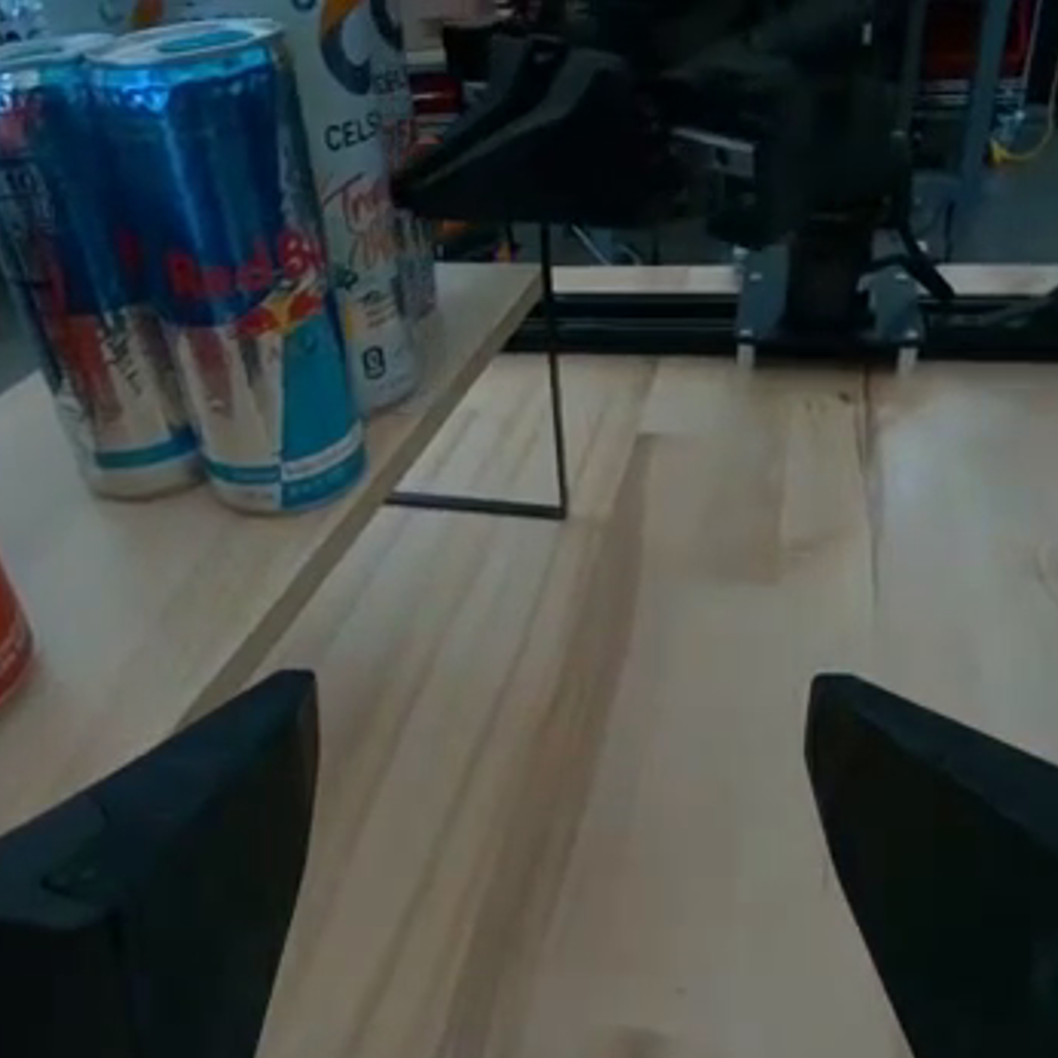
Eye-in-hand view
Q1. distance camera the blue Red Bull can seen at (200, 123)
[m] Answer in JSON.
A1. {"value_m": 0.243}

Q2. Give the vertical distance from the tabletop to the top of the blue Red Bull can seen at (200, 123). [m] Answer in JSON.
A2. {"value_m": 0.282}

